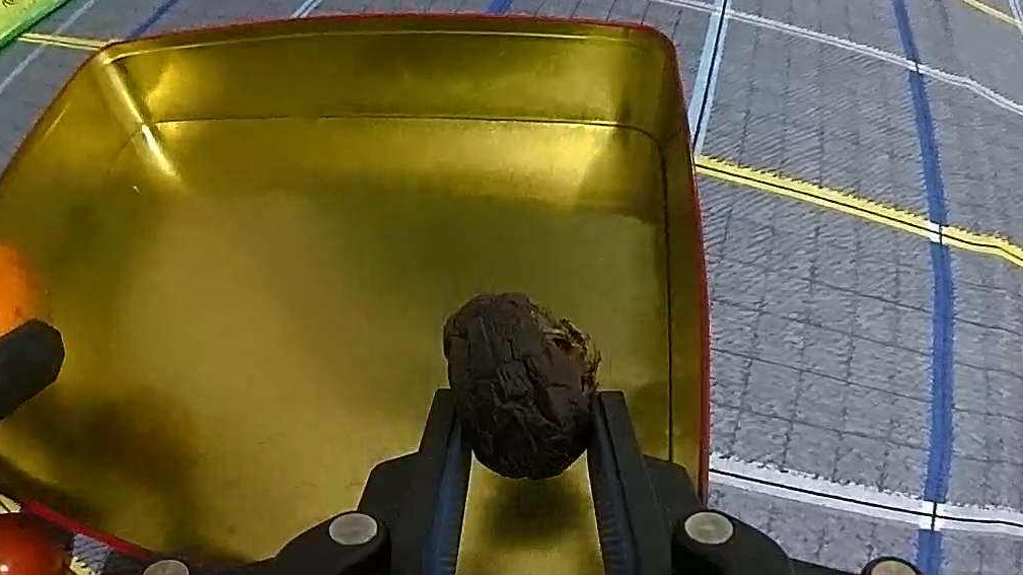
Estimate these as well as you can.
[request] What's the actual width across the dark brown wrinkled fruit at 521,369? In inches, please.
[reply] About 1.0 in, judging by the image.
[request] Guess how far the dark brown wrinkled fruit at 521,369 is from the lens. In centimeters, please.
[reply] That's 10.9 cm.
